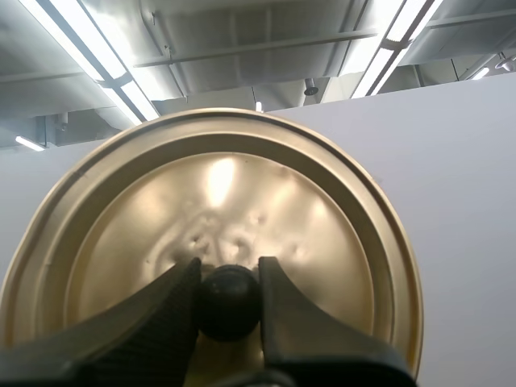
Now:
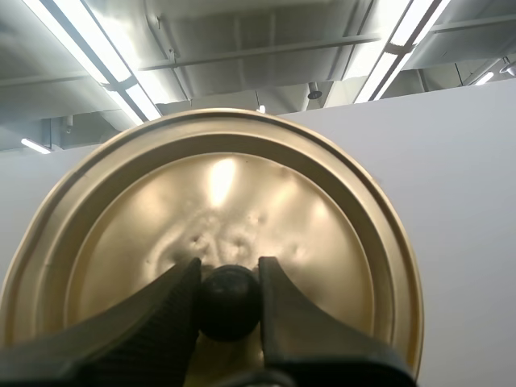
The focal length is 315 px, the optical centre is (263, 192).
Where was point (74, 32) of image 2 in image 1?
[68, 28]
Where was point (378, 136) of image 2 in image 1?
[375, 132]
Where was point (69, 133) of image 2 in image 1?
[64, 130]
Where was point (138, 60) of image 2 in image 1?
[133, 56]
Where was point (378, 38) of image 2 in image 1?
[374, 33]
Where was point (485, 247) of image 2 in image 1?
[482, 241]
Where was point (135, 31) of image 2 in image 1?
[130, 27]
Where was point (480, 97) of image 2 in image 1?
[476, 92]
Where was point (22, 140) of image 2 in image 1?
[17, 138]
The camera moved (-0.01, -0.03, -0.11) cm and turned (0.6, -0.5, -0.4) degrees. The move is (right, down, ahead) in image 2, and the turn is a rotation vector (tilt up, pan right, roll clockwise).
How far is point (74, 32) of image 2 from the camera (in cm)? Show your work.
Match in image 1: (68, 28)
Lens distortion: small
Without the rotation = (68, 28) rotated by (-0.6, 0.5, 0.4) degrees = (74, 32)
Disparity in x = 74 - 74 = 0 px, too small to triangulate
Depth ≈ 87.1 cm
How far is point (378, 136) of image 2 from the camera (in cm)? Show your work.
Match in image 1: (375, 132)
Lens distortion: small
Without the rotation = (375, 132) rotated by (-0.6, 0.5, 0.4) degrees = (378, 136)
Disparity in x = 378 - 378 = 0 px, too small to triangulate
Depth ≈ 45.2 cm
